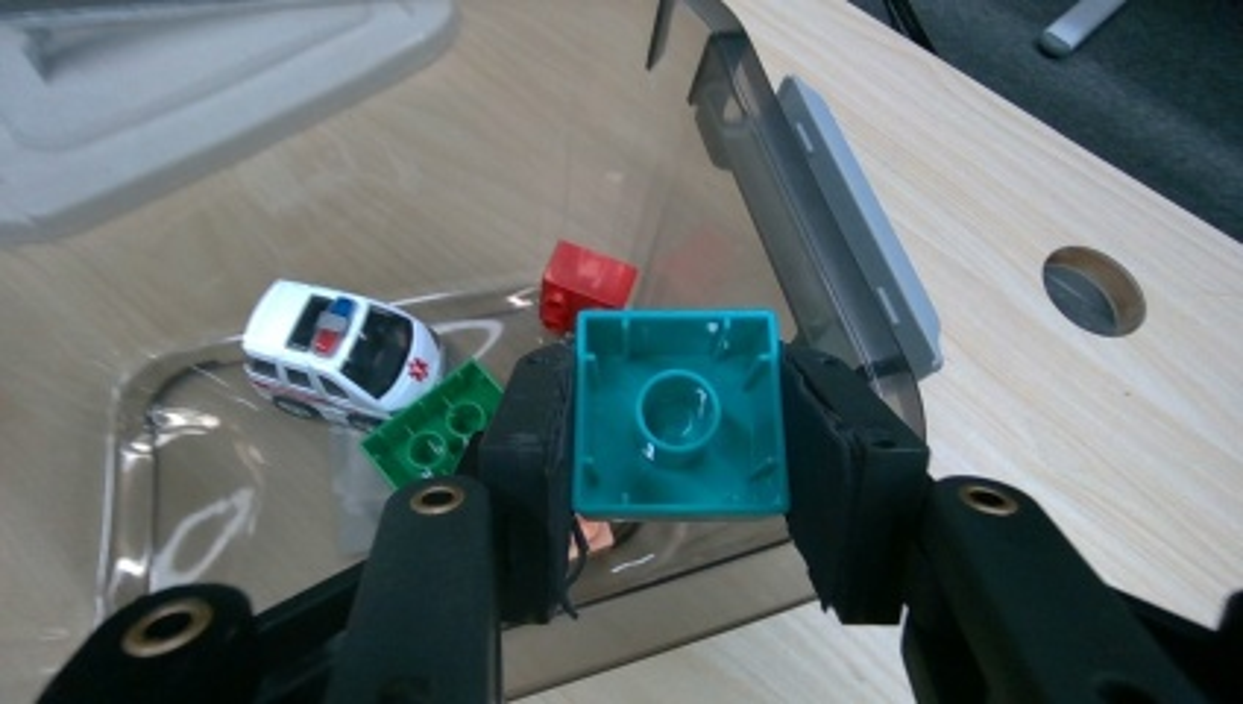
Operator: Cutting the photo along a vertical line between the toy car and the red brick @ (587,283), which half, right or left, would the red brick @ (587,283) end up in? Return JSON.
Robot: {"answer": "right"}
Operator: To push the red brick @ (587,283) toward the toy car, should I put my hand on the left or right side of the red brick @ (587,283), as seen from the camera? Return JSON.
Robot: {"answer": "right"}
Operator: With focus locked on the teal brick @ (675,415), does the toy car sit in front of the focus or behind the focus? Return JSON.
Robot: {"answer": "behind the focus"}
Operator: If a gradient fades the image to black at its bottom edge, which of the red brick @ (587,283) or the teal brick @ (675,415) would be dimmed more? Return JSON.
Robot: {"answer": "the teal brick"}
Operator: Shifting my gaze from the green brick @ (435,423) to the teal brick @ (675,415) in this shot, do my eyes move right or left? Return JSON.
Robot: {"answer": "right"}
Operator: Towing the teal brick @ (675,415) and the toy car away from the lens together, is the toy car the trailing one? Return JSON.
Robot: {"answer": "no"}
